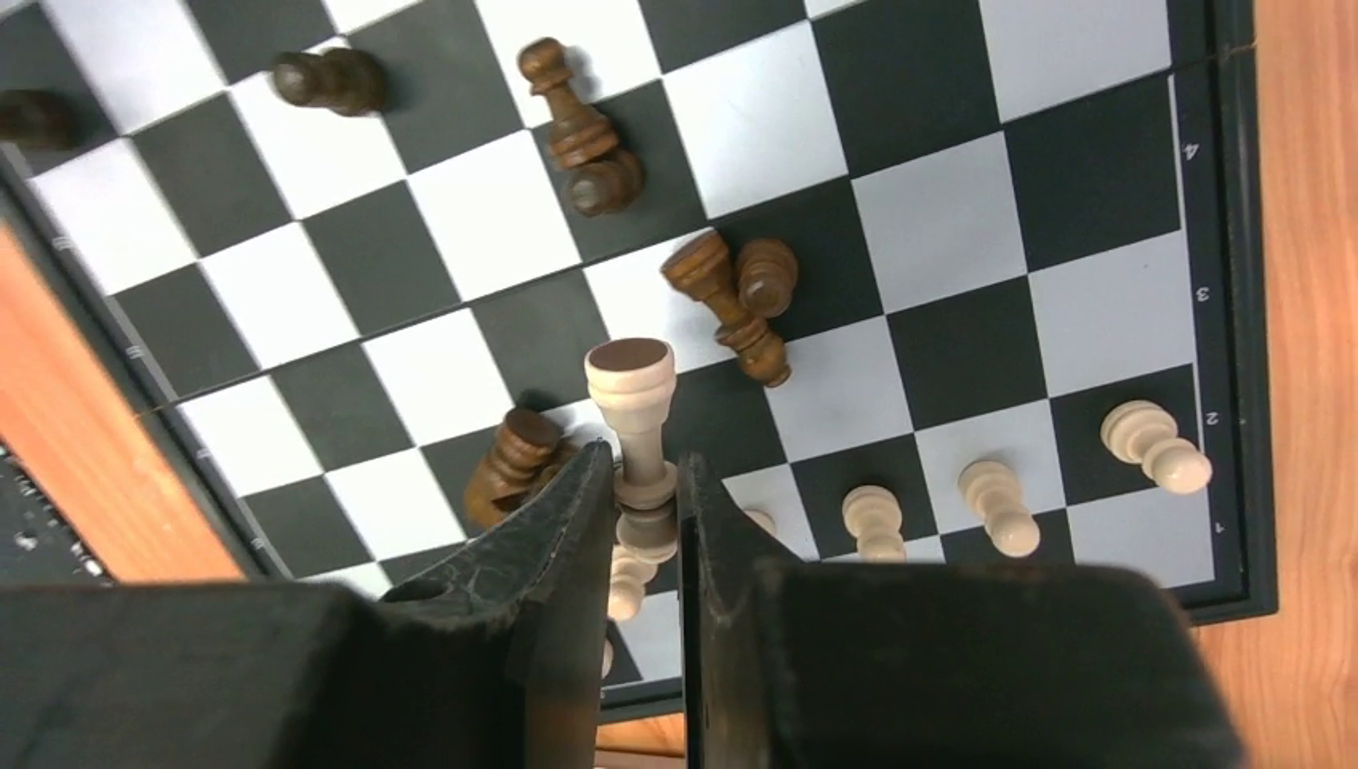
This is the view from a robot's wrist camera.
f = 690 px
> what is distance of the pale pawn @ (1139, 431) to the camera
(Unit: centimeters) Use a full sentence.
The camera sees the pale pawn @ (1139, 431) at a depth of 17.2 centimeters.
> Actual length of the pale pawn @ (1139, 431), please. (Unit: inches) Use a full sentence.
Tip to tip, the pale pawn @ (1139, 431) measures about 1.1 inches.
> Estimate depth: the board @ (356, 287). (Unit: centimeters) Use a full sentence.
The distance between the lens and the board @ (356, 287) is 19.2 centimeters.
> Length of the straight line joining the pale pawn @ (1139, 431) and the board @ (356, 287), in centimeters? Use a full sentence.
The real-world distance between the pale pawn @ (1139, 431) and the board @ (356, 287) is approximately 21.1 centimeters.
